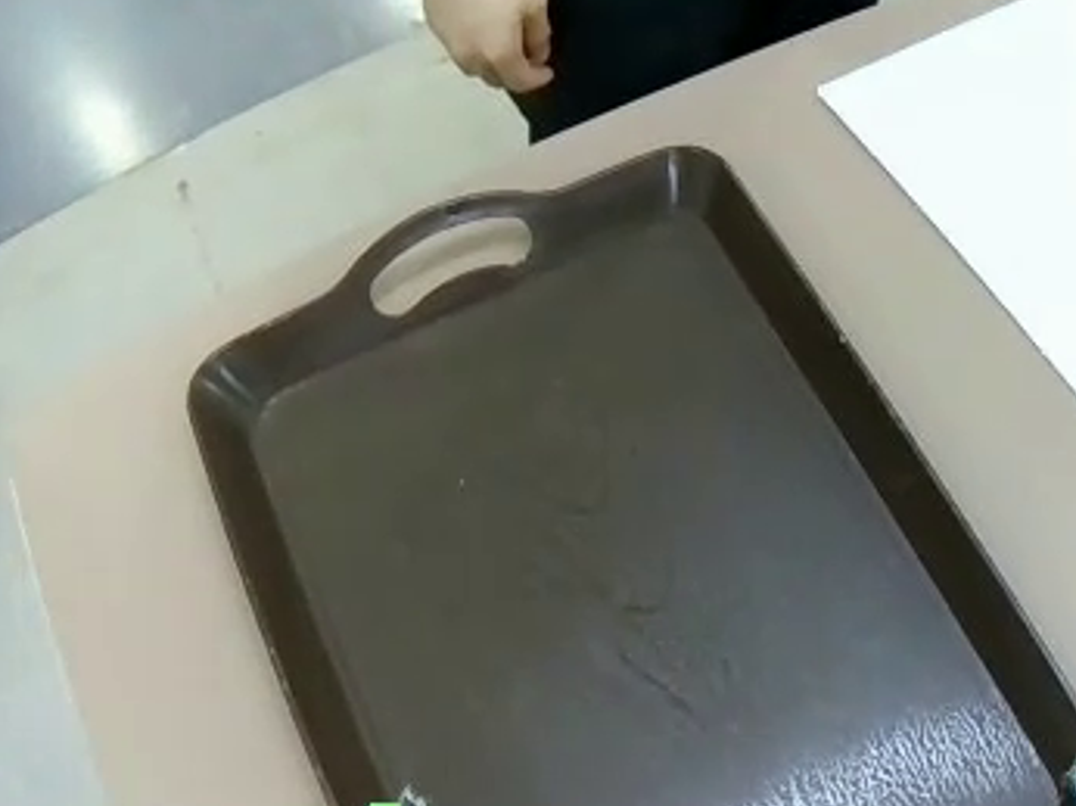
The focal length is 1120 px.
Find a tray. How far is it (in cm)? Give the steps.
Position in the image: (611, 571)
Edges: (324, 783), (939, 492)
Apparent size = sqrt((939 - 324)^2 + (783 - 492)^2) = 680 px
Actual size: about 28.7 cm
Distance from the camera = focal length * actual size / apparent size = 1120 * 28.7 / 680 = 47.3 cm
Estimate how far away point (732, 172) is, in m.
0.537
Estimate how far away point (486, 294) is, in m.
0.541
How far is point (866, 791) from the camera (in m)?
0.445
